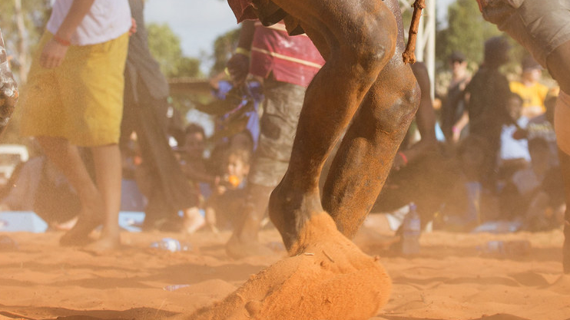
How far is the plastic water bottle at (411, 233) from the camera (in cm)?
1228.9
